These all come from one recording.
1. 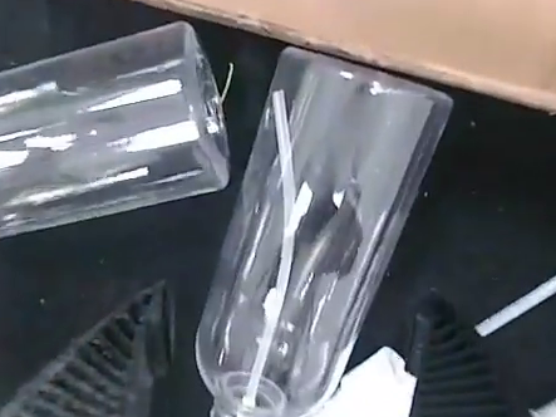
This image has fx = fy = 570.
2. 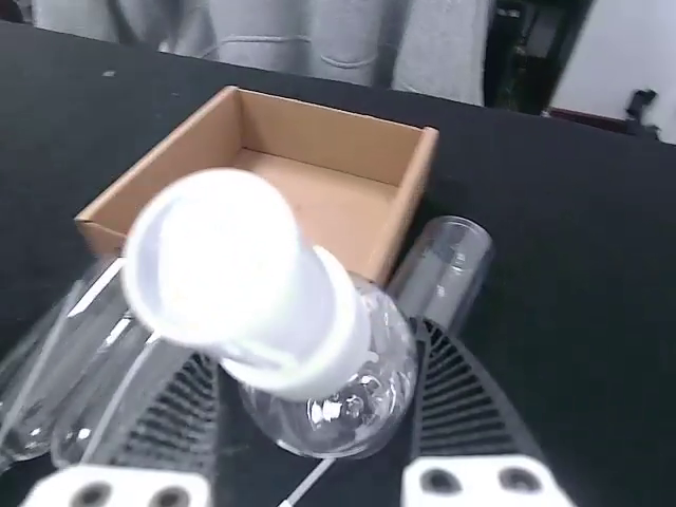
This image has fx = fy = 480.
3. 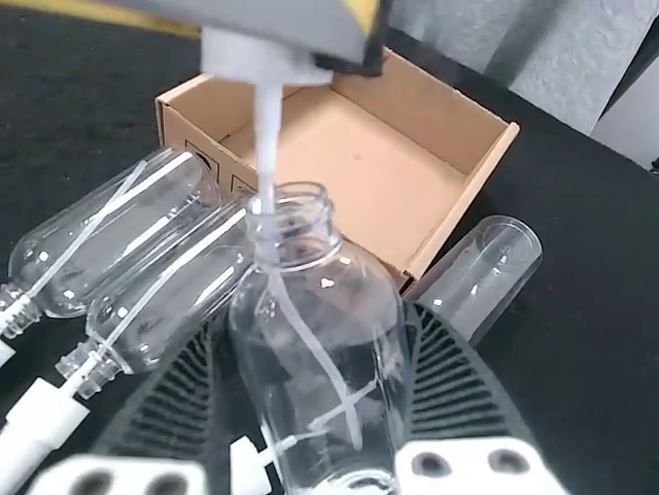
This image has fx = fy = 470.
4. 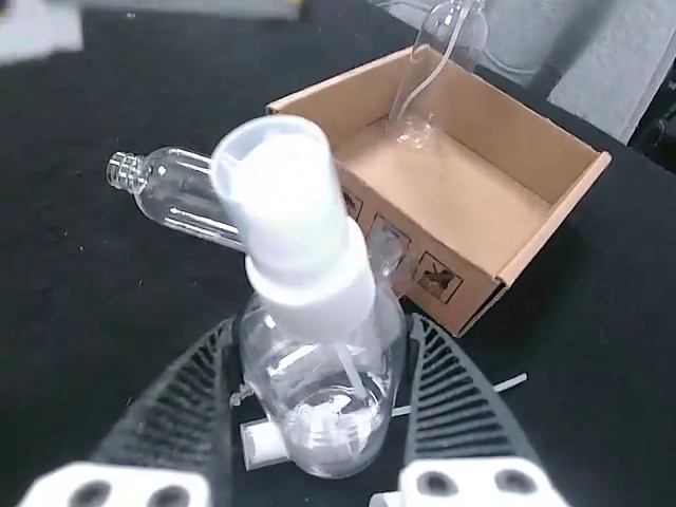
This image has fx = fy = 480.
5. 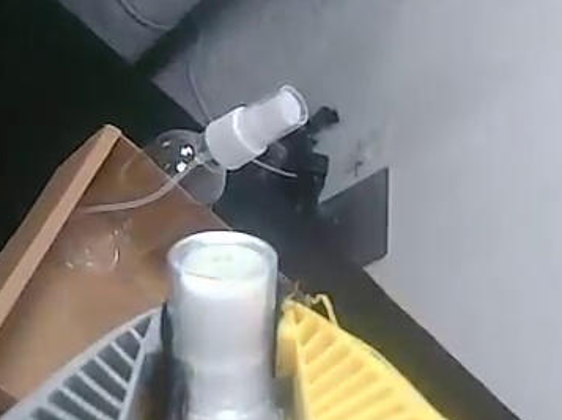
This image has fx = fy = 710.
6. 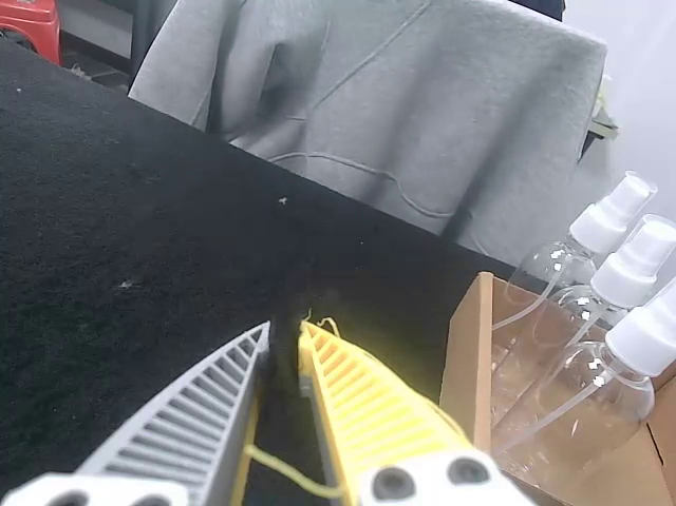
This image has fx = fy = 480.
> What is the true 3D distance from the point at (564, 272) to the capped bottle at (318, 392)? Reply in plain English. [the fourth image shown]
Close to 233 millimetres.
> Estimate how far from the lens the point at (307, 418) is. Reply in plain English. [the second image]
Roughly 109 millimetres from the viewpoint.
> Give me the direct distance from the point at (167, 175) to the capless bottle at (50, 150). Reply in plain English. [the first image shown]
28 millimetres or so.
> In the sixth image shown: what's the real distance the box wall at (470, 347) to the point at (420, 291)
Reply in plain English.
About 114 millimetres.
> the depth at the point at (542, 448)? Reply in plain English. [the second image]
That's 218 millimetres.
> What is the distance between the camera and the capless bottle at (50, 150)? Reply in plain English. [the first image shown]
Estimated at 132 millimetres.
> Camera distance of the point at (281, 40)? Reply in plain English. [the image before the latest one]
It's about 703 millimetres away.
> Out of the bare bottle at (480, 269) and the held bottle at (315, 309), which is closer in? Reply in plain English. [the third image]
The held bottle sits closer.
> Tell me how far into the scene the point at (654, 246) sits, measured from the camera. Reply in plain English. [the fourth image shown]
Depth: 330 millimetres.
